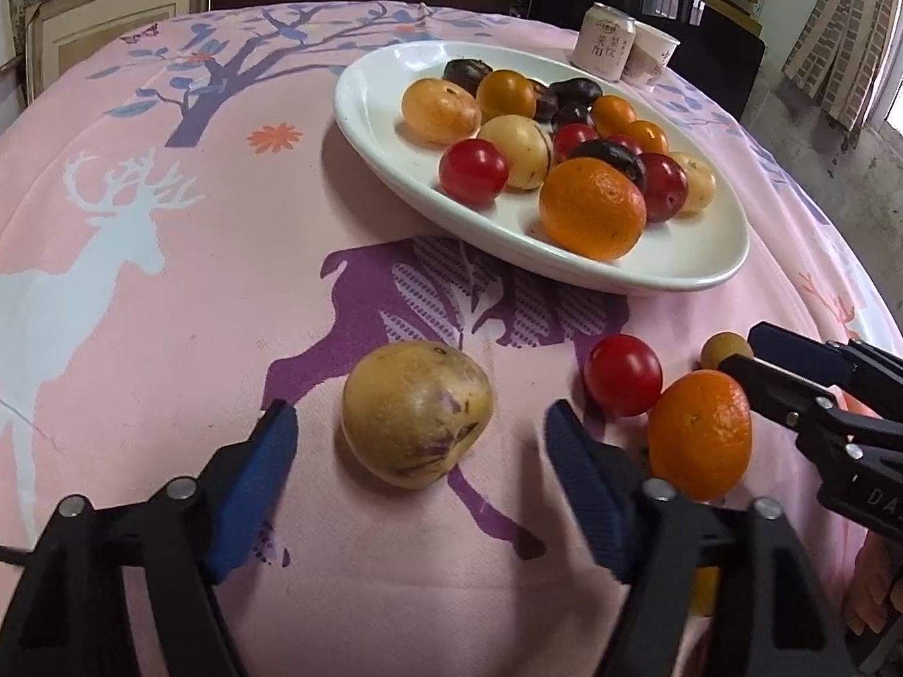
Prompt: When the wrist drifts right in the image from above the red tomato at column 621, row 373, is it going toward or away from the large speckled yellow fruit at column 417, row 404?
Response: Away from.

Prompt: Taking horizontal pixel position as a number rising toward the right, does the red tomato at column 621, row 373 score higher than the large speckled yellow fruit at column 417, row 404?
Response: Yes.

Prompt: Suppose we store range-from-camera for the paper cup at column 651, row 53 and the large speckled yellow fruit at column 417, row 404. Which gets the maximum of the two ranges, the paper cup at column 651, row 53 or the large speckled yellow fruit at column 417, row 404?
Response: The paper cup.

Prompt: Would the lens need a shorter focus distance for the large speckled yellow fruit at column 417, row 404 than for the paper cup at column 651, row 53?
Response: Yes.

